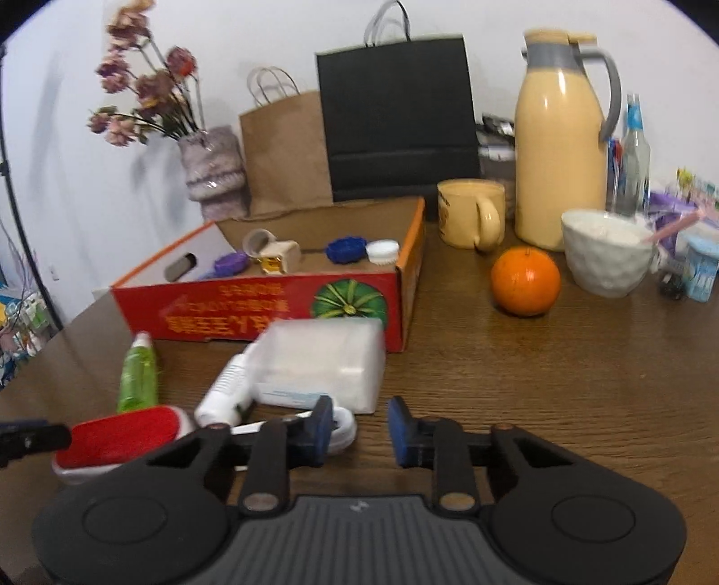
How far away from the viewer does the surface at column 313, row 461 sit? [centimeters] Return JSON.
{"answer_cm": 9.4}
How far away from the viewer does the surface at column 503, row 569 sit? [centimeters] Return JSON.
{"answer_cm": 3.7}
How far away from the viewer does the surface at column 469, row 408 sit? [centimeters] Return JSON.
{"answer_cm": 20.4}
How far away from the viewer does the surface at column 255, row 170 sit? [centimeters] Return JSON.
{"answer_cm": 63.0}
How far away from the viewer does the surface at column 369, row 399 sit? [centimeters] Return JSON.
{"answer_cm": 20.4}
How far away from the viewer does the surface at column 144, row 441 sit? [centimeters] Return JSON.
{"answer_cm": 16.9}
